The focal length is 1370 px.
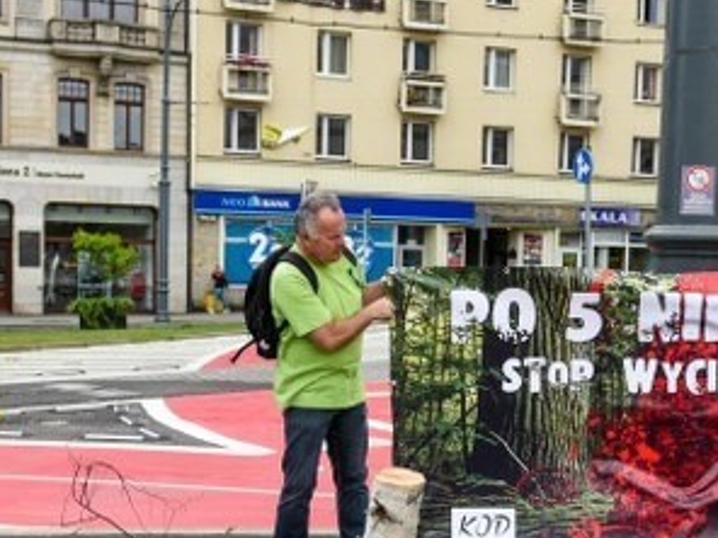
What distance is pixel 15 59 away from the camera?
42.8 m

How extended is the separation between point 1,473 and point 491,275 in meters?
5.31

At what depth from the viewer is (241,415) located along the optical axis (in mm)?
14269

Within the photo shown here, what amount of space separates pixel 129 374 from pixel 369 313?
45.3 feet

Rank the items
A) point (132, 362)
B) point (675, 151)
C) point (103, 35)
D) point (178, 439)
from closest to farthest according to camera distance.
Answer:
1. point (675, 151)
2. point (178, 439)
3. point (132, 362)
4. point (103, 35)

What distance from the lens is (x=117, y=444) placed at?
11.9m

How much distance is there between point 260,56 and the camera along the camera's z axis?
154 feet

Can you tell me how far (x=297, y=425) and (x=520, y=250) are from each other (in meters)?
44.3

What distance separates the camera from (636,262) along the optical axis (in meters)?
53.0

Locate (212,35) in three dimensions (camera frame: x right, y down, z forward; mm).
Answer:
(-4819, -7645, 46028)

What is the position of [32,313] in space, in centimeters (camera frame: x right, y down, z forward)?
(-1014, 142, 4284)

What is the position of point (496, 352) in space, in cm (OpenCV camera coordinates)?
(66, 41, 659)

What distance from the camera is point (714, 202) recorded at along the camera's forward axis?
7957 mm

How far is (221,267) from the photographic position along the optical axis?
4585 centimetres

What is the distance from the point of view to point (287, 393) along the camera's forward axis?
6.32m

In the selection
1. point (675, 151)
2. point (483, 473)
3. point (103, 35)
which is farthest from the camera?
point (103, 35)

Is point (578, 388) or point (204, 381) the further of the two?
point (204, 381)

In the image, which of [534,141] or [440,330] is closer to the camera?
[440,330]

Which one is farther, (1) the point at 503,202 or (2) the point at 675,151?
(1) the point at 503,202

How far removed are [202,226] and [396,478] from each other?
41.4 m

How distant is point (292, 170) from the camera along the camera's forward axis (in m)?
46.8

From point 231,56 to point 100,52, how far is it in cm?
488

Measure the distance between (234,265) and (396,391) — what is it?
40121 mm
